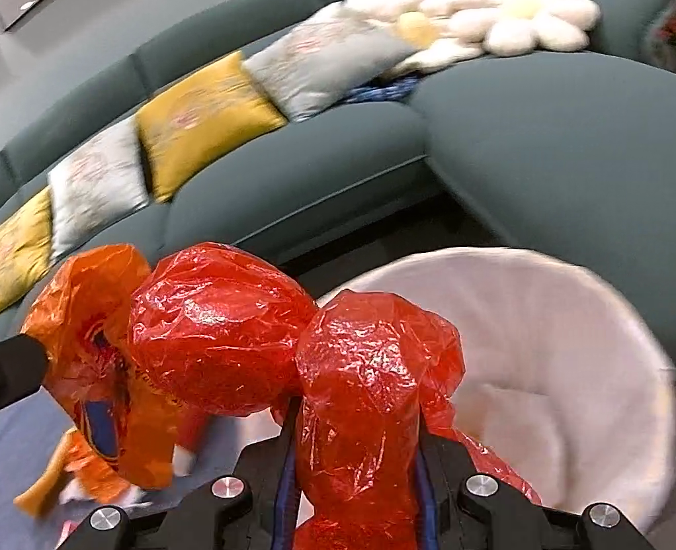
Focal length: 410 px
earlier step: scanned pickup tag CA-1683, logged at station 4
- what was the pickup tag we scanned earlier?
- CA-1683
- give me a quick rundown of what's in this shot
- A gripper holds crumpled red plastic by a round, pale-lined container, with an orange wrapper to the left and a grey-green sofa with cushions behind.
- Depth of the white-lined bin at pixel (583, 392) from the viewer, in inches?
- approx. 9.9 inches
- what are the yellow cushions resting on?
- the sofa
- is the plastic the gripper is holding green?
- no, it's red
